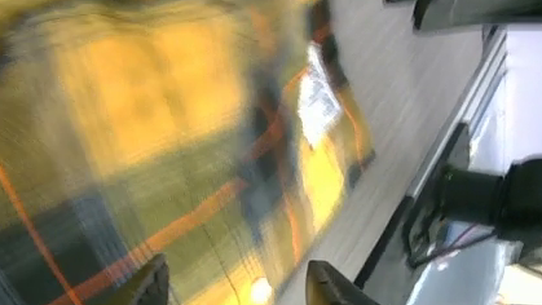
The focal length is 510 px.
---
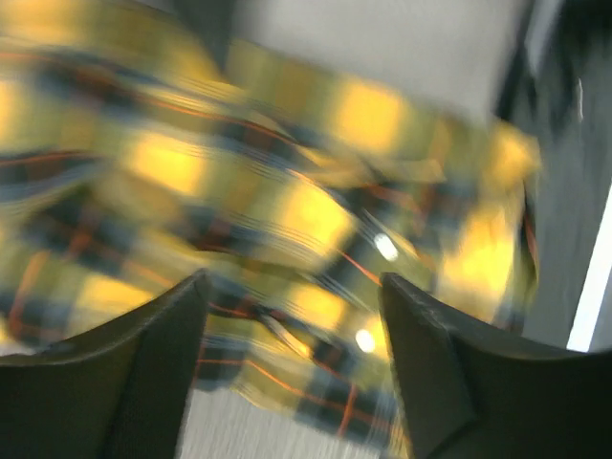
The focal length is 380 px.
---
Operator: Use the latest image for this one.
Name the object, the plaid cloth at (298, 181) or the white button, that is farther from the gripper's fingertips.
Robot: The white button
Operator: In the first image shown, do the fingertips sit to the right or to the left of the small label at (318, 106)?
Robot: Left
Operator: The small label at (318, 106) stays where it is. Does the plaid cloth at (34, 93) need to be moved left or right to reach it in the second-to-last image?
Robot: Right
